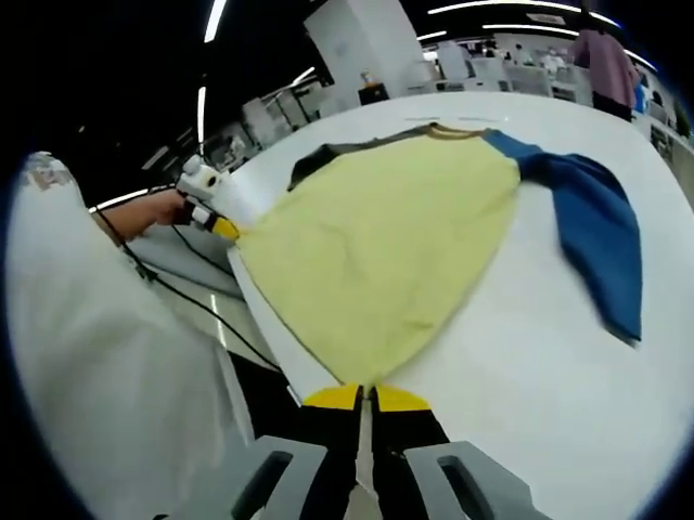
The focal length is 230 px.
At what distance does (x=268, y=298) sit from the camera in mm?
217

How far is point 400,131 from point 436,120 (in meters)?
0.099

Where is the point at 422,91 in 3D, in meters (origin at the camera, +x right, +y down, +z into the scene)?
(0.799, -2.334, 2.103)

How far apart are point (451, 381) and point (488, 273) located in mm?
74

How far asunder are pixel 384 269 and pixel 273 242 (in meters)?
0.177

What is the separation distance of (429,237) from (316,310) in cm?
10.8

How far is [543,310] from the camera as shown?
0.102m

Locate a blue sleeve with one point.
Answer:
[596, 228]

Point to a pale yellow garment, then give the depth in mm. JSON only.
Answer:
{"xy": [380, 238], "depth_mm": 199}

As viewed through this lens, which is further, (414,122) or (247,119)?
(247,119)

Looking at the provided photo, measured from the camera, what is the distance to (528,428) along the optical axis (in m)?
0.071

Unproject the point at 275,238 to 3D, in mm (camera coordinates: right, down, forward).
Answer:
(-110, -51, 290)

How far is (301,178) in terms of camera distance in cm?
41.7

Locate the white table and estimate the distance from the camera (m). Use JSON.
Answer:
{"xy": [542, 368], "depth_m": 0.085}

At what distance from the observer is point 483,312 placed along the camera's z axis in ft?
0.399

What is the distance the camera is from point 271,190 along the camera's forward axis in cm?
48.7

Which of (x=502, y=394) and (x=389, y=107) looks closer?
(x=502, y=394)

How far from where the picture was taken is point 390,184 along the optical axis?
25.7cm

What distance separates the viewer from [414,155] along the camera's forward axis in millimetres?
295

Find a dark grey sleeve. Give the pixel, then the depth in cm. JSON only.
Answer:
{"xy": [309, 163], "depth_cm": 43.2}

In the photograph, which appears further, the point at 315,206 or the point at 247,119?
the point at 247,119
